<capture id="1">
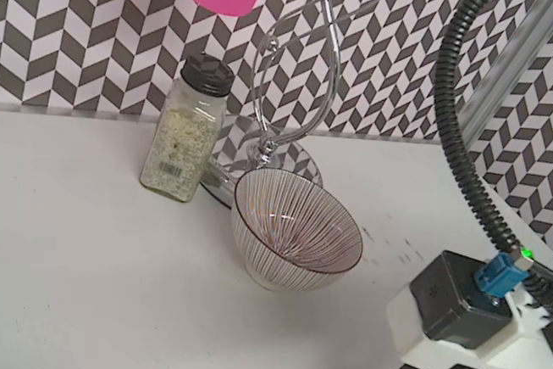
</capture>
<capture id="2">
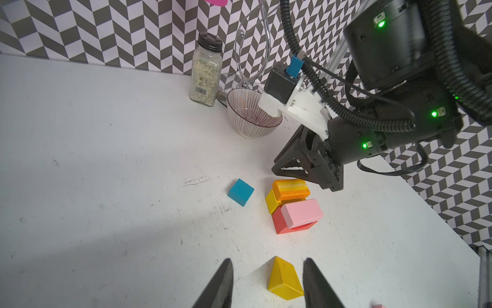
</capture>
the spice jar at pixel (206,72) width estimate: 53 mm
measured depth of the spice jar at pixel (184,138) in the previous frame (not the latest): 474 mm
